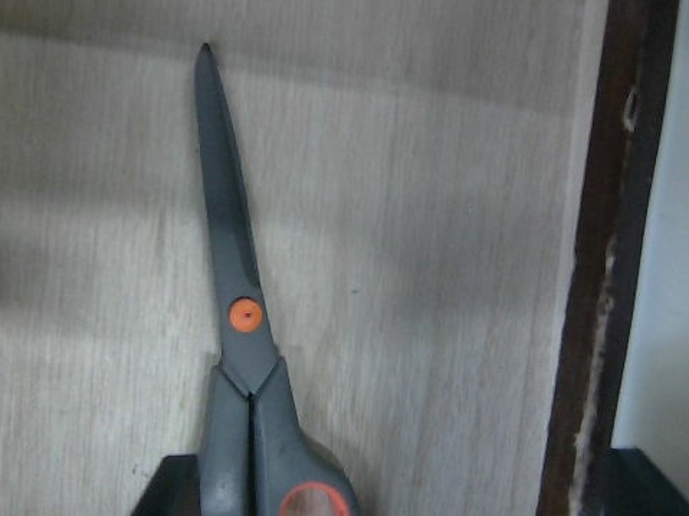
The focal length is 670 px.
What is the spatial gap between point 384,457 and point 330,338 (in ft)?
0.154

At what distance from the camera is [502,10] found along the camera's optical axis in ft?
0.753

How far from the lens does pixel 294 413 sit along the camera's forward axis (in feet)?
0.682

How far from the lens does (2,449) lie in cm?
18.6

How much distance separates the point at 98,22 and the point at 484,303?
0.154m

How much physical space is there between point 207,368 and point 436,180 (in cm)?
9.7

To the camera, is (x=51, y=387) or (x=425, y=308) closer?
(x=51, y=387)

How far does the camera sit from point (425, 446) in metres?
0.234

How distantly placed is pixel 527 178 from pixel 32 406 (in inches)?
6.92

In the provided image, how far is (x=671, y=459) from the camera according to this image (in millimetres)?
141

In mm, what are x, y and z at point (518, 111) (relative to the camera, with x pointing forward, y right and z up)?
(235, 62, 52)

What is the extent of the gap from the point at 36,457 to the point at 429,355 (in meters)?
0.125

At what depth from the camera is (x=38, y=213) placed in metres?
0.183

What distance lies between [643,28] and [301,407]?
5.76 inches

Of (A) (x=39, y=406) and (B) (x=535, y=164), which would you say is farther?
(B) (x=535, y=164)

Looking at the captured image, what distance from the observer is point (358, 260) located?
0.218 metres

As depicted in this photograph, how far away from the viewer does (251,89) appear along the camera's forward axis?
20.0 cm

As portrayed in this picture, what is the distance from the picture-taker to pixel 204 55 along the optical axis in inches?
7.54

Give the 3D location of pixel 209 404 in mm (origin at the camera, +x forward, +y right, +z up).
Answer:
(202, -40, -44)

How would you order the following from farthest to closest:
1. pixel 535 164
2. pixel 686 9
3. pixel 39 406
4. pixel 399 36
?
pixel 535 164 → pixel 399 36 → pixel 39 406 → pixel 686 9

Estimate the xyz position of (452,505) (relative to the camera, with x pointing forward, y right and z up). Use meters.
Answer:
(0.241, 0.038, -0.088)

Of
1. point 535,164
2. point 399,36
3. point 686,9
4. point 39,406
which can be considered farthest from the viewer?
point 535,164
